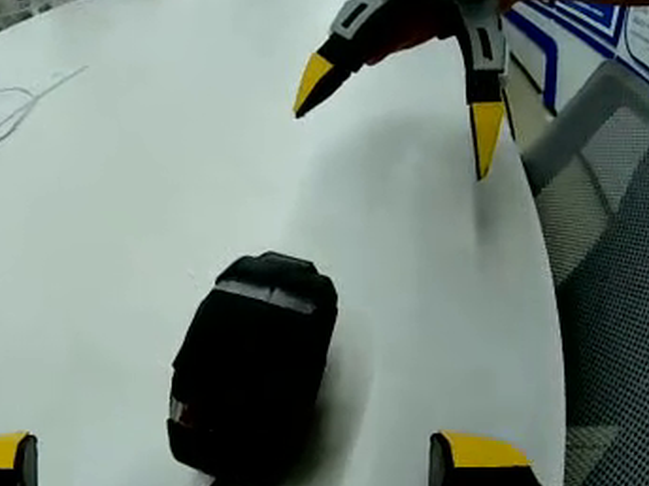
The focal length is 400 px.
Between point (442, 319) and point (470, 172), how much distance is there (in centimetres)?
17.5

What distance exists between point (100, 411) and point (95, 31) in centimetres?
78.2

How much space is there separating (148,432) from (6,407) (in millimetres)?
84

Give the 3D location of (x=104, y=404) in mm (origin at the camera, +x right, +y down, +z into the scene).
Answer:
(-107, 82, 166)

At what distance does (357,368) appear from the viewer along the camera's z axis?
8.06 inches

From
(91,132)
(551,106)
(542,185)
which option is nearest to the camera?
(91,132)

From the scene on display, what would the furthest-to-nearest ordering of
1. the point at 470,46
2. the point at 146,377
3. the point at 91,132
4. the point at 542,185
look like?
the point at 542,185, the point at 91,132, the point at 470,46, the point at 146,377

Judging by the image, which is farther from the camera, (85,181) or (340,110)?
(340,110)

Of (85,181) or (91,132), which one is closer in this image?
(85,181)

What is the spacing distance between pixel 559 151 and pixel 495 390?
0.903 ft

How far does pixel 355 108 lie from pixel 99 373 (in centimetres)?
35.7

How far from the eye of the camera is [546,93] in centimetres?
259.3

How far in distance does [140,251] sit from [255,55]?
0.392 m

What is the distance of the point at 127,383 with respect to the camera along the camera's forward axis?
0.177 m

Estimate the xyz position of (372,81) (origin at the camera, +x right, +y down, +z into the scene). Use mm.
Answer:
(68, -205, 482)

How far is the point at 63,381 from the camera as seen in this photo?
16.9cm

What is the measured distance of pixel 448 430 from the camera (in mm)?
185

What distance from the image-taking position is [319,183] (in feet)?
1.020

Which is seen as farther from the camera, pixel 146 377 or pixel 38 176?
pixel 38 176

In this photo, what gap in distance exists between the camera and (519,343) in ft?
0.751

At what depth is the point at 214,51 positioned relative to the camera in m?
0.523

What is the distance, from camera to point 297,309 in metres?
0.119

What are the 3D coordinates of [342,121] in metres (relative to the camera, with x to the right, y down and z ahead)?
(0.021, -0.122, 0.391)
